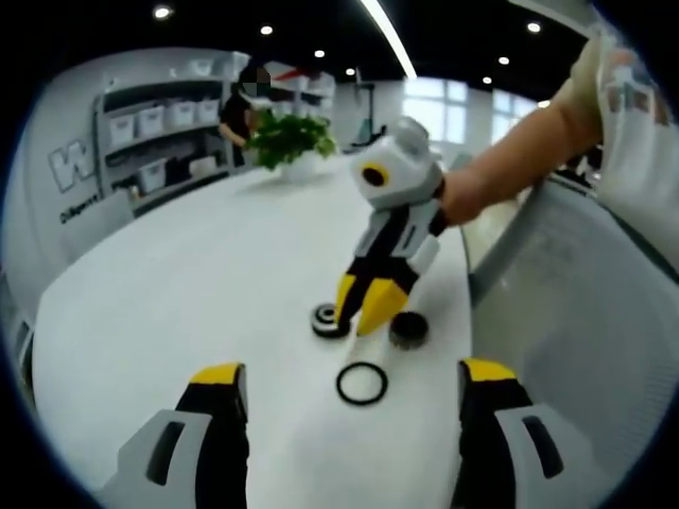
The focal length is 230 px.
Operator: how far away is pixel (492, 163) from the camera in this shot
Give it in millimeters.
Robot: 215 millimeters
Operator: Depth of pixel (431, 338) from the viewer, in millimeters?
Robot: 224 millimeters
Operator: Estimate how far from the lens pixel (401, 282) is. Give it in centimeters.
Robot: 17.4 centimeters
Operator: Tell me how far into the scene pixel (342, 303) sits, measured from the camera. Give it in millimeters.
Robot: 199 millimeters
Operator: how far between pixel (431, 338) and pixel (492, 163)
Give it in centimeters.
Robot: 22.0 centimeters
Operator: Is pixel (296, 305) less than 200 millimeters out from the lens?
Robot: no
